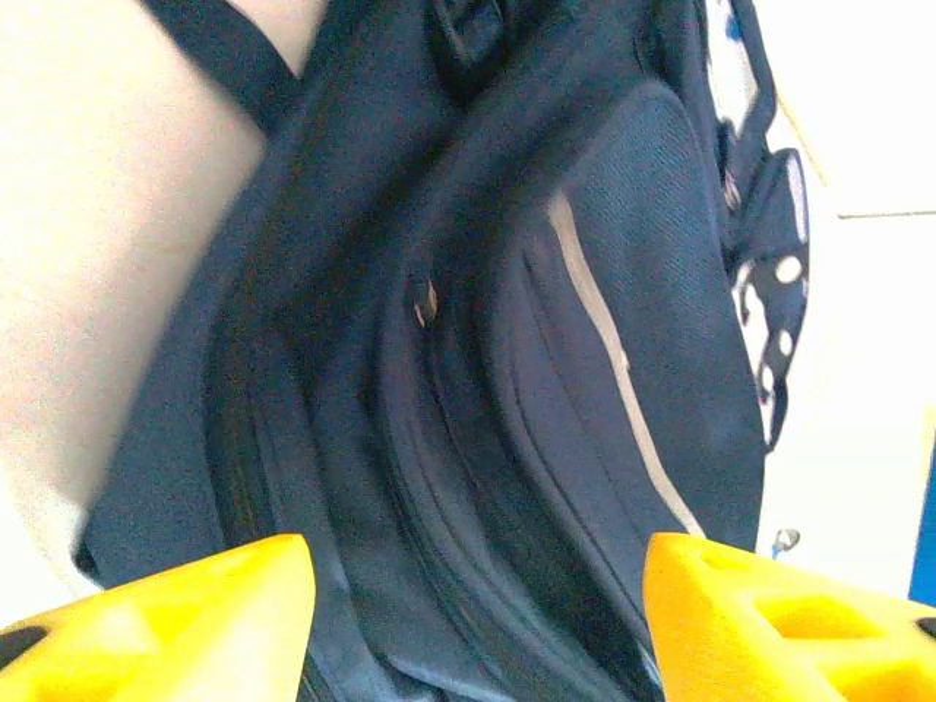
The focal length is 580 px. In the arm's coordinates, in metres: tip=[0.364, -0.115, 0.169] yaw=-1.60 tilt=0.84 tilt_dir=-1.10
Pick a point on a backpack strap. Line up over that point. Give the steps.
Backpack strap: pixel (225, 44)
Going straight down, the gripper lands at: (237, 445)
Gap right in the picture ~ 0.021 m (measured parallel to the ground, though from here the point appears left of the landing spot)
Gap up in the picture ~ 0.131 m
Picture right, in the arm's axes = (cos(yaw), sin(yaw)) = (cos(-1.60), sin(-1.60)) = (-0.029, -1.000)
Picture up, in the arm's axes = (-sin(yaw), cos(yaw)) = (1.000, -0.029)
Move = gap right * picture right + gap up * picture up = 0.021 * (-0.029, -1.000) + 0.131 * (1.000, -0.029) = (0.130, -0.025) m
Goal = tip + move = (0.364, -0.115) + (0.130, -0.025) = (0.494, -0.140) m
Distance to move = sqrt(0.130**2 + (-0.025)**2) = 0.132 m
Lined up before the move (within 0.02 m)? 0.132 >= 0.02, so no
